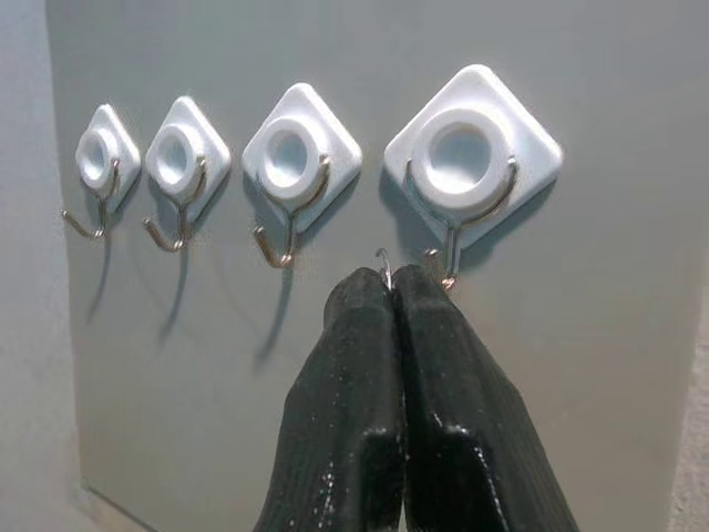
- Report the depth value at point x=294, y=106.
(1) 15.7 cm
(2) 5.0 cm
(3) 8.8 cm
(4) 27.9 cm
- 1
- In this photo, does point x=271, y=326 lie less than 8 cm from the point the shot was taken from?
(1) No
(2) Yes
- 1
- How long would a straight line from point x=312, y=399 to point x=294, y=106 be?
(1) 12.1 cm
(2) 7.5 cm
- 1
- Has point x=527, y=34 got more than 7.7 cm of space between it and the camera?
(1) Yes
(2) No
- 1
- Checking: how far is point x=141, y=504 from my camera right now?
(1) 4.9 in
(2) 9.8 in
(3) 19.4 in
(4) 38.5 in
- 2
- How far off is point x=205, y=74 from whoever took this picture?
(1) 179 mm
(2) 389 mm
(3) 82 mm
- 1
